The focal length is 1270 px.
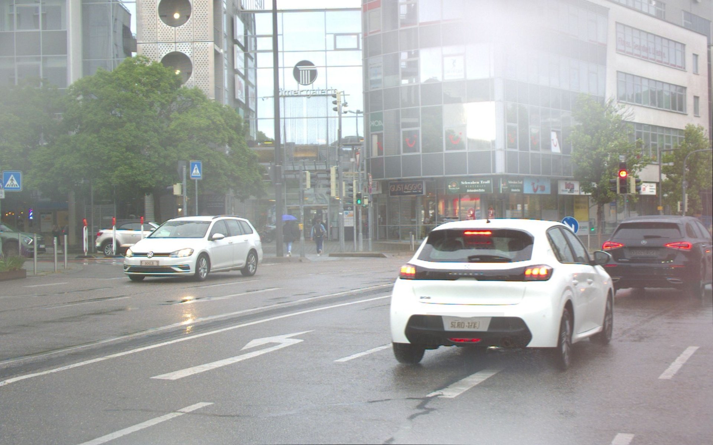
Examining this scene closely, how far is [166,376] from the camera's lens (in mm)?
11712

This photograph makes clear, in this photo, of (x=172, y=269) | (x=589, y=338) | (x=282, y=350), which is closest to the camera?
(x=589, y=338)

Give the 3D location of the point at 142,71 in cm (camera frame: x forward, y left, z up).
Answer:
(7048, 1170, 807)

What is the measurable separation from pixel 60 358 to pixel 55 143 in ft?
215

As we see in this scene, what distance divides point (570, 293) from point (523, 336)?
656mm

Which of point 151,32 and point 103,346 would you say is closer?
point 103,346

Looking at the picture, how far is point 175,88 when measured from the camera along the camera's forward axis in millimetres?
69778

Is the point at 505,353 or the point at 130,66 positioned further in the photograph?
the point at 130,66

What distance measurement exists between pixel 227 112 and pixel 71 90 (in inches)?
404

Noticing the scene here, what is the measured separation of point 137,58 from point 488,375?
61985mm

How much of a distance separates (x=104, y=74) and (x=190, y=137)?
6.40 meters

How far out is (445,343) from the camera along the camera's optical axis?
11579 mm

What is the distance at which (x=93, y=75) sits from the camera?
260 ft

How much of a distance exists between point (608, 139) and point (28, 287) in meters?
58.1

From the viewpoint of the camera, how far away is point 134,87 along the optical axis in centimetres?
7005

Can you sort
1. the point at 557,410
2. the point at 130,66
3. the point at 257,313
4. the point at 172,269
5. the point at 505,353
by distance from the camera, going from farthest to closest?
the point at 130,66
the point at 172,269
the point at 257,313
the point at 505,353
the point at 557,410

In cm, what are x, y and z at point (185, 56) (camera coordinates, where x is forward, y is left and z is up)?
(7909, 1046, 1002)

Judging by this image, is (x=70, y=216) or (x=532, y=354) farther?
(x=70, y=216)

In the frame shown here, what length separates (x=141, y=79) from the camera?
69845mm

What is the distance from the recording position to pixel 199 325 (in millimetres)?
16785

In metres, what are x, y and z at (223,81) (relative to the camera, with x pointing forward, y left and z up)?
(76.48, 7.86, 8.14)

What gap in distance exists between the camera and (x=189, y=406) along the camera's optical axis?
9950mm

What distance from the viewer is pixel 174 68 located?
230ft
